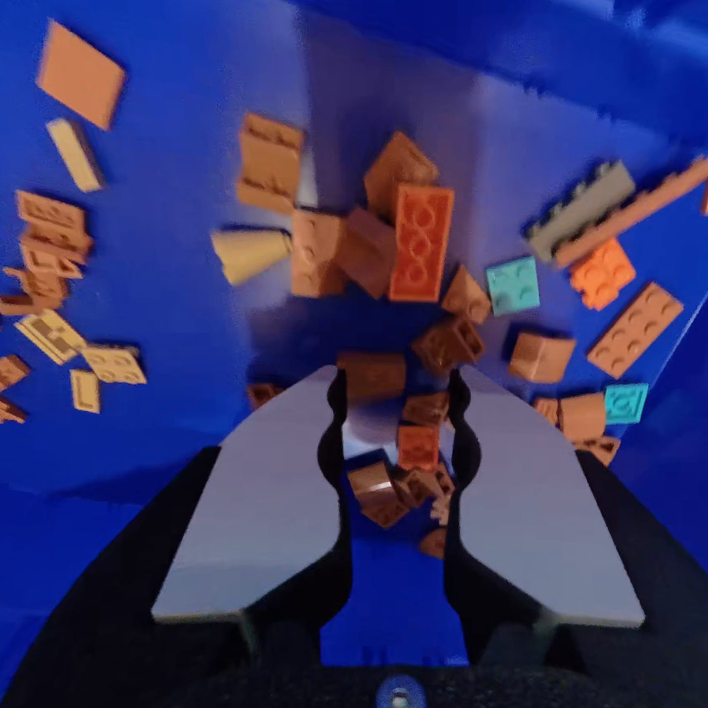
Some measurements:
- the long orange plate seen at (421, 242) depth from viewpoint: 13.5 cm
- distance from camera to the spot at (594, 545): 6.5 cm
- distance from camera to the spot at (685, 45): 8.0 cm
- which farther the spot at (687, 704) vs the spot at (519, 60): the spot at (519, 60)
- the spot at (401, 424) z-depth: 16.9 cm
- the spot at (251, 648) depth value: 6.2 cm
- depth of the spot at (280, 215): 14.2 cm
